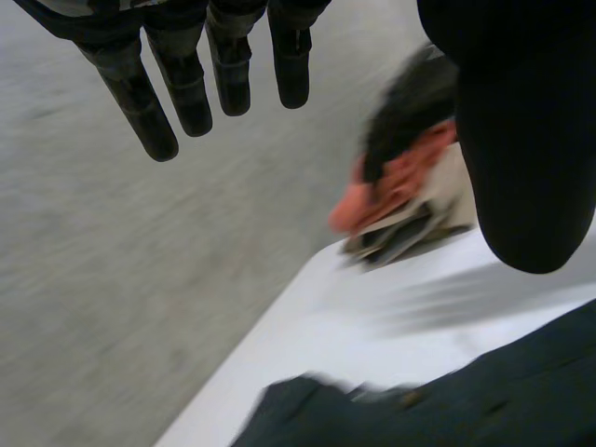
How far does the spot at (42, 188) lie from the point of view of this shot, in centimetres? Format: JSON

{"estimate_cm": 61.5}

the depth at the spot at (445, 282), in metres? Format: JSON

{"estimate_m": 0.427}

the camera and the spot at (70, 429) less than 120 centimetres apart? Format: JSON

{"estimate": true}

